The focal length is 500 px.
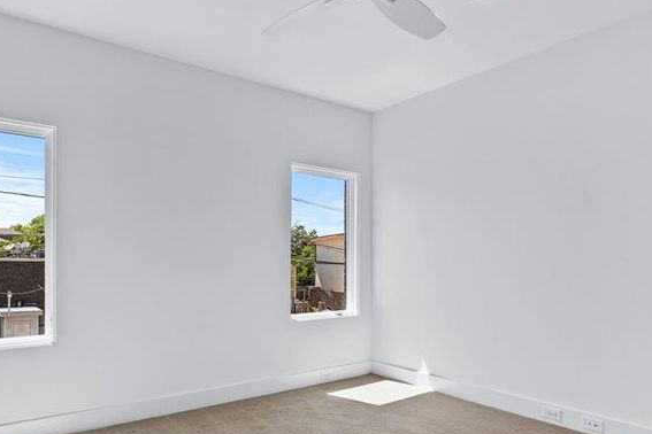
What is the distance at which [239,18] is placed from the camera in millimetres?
3378

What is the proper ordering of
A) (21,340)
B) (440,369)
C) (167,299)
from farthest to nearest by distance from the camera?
(440,369), (167,299), (21,340)

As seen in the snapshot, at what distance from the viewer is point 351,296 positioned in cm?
521

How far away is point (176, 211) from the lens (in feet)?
12.7

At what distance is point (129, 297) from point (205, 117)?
1604 mm

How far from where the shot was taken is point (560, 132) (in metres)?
3.93

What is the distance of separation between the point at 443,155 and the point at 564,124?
1078mm

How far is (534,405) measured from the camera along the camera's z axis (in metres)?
3.87

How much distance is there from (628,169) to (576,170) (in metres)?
0.34

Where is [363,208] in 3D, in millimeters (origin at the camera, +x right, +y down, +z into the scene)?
(382, -74, 5326)

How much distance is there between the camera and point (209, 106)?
13.7ft

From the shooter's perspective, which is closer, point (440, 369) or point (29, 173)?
point (29, 173)

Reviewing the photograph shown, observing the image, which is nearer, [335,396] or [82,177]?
[82,177]

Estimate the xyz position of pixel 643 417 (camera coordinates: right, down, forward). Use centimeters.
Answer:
(206, 132, 333)

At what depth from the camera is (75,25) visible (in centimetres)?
338

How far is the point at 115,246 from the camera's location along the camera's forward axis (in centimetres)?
352

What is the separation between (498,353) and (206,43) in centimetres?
336

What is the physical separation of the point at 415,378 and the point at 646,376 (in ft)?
6.34

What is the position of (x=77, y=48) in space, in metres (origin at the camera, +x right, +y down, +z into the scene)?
(-1.77, -1.19, 3.49)

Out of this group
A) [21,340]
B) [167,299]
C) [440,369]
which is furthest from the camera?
[440,369]

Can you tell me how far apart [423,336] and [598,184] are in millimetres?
1979

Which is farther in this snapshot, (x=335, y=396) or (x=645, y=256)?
(x=335, y=396)

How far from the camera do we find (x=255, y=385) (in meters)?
4.23
